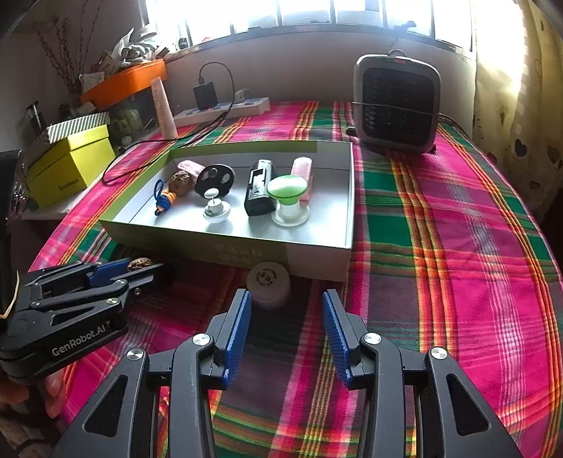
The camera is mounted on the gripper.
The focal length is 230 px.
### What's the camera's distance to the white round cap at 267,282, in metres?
Close to 0.136 metres.

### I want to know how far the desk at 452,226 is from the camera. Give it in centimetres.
Close to 17.0 centimetres.

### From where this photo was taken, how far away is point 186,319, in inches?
That's 5.5 inches.

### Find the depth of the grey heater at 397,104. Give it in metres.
It's about 0.229 metres away.

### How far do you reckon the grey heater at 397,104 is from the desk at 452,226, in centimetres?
About 16.5 centimetres.

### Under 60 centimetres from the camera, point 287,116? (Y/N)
Y

